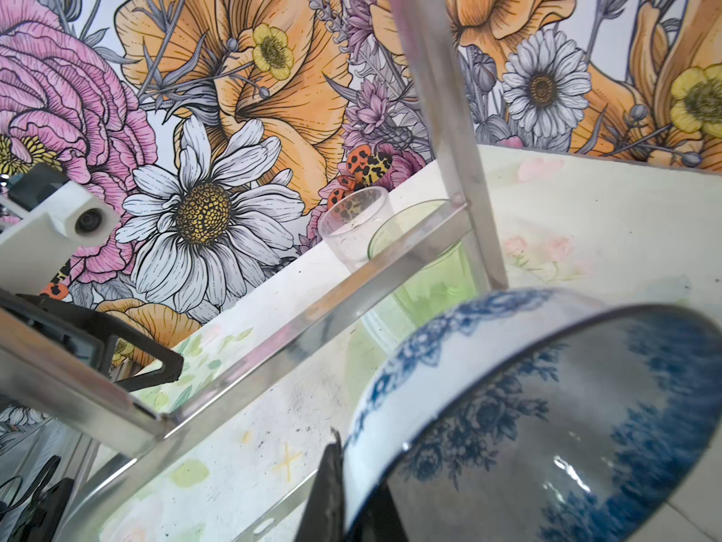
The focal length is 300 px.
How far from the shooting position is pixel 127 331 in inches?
9.05

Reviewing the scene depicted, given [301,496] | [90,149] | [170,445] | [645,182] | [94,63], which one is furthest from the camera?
[90,149]

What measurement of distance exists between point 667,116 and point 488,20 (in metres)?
0.240

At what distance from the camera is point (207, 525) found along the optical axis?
0.786ft

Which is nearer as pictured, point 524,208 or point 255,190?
point 524,208

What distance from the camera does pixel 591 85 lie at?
0.353m

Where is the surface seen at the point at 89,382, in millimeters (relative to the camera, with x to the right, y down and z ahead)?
(-89, 34, 94)

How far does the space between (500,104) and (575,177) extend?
192mm

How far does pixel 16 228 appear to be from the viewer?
174 mm

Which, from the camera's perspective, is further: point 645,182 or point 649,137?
point 649,137

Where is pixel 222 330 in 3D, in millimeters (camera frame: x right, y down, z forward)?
(-218, 89, 463)

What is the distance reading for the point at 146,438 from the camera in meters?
0.104

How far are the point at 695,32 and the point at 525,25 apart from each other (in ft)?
0.546

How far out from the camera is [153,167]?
45.5 centimetres

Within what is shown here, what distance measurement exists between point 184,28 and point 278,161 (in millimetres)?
192

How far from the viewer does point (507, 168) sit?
42.1 centimetres

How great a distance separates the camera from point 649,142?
1.094 ft
